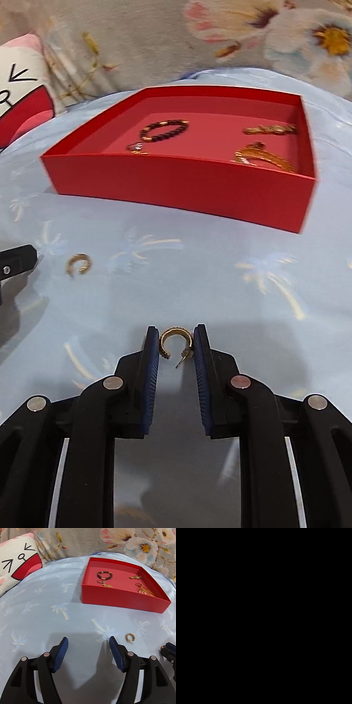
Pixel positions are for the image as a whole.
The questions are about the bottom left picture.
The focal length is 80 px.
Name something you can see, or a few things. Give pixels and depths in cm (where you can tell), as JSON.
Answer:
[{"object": "cartoon-face pillow", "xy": [13, 567]}, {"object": "dark bead bracelet", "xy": [104, 575]}, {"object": "red tray", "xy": [122, 599], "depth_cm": 16.0}, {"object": "floral cloth", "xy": [142, 545]}, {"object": "sheet", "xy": [47, 612], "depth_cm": 16.4}]

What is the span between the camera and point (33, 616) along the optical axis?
0.503 ft

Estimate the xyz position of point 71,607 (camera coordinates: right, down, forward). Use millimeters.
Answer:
(-35, -18, 174)

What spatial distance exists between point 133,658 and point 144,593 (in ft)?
0.727

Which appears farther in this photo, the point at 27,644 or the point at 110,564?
the point at 110,564

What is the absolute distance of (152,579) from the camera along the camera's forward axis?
0.696 ft

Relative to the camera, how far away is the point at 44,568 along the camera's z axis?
0.963 ft

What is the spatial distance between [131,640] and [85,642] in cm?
7.9

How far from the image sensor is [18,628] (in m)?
0.130

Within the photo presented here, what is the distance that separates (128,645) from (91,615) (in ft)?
0.292

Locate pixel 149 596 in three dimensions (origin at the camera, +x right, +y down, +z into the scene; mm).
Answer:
(132, -43, 139)

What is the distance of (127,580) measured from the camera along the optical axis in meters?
0.266

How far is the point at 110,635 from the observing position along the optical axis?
0.135 meters

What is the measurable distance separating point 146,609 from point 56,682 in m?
0.239

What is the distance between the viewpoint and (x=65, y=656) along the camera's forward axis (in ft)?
0.356

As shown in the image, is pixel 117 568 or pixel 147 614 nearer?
pixel 147 614

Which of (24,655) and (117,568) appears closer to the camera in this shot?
(24,655)

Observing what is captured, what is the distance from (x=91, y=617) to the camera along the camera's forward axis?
0.159 metres
